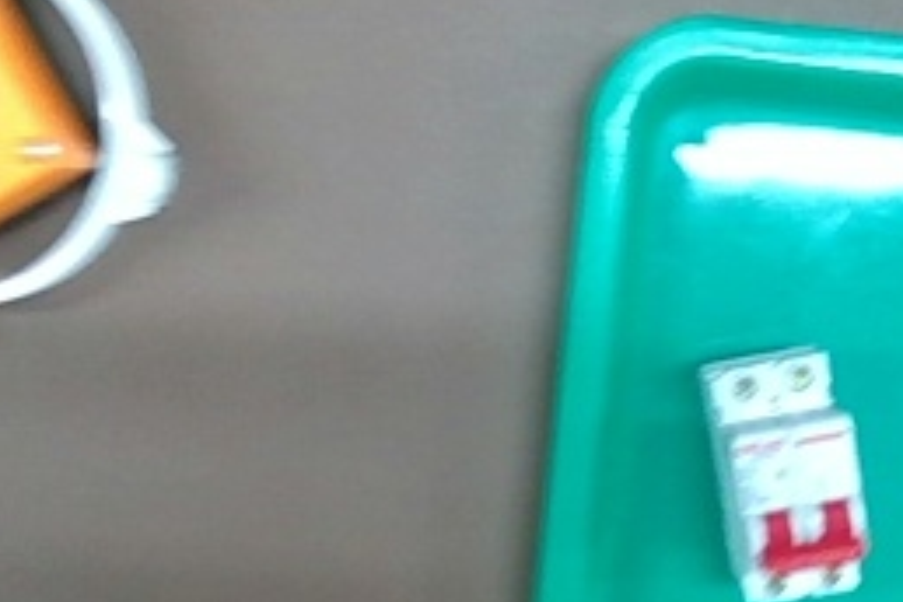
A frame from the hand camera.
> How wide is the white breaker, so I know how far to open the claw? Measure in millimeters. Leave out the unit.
42
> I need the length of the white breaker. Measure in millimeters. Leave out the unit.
77
